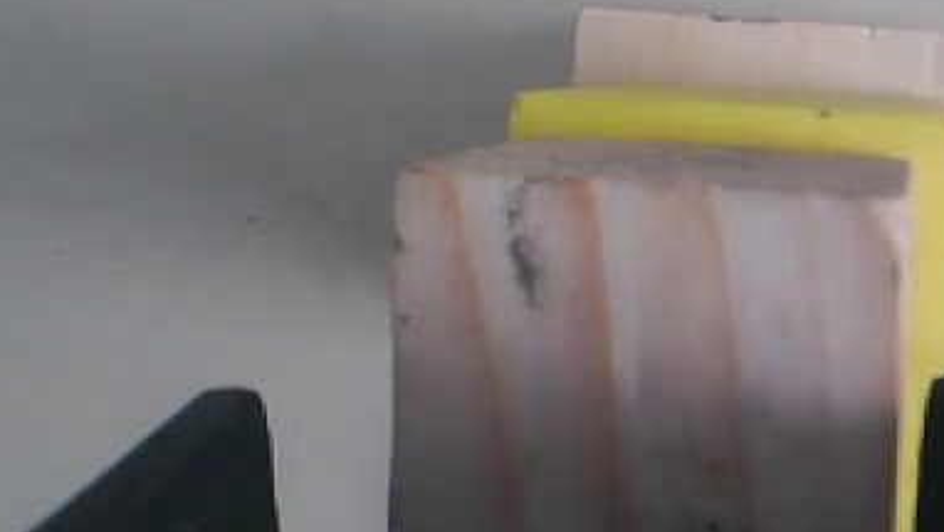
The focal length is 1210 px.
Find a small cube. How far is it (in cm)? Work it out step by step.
Location: (651, 330)
Endpoints: (393, 419), (896, 448)
Size in pixels = sqrt((896 - 393)^2 + (448 - 419)^2) = 504 px
True size: about 5.1 cm
Distance from the camera = focal length * true size / size in pixels = 1210 * 5.1 / 504 = 12.2 cm
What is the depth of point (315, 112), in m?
0.341
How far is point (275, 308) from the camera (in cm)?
34.7
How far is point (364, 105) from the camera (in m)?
0.337
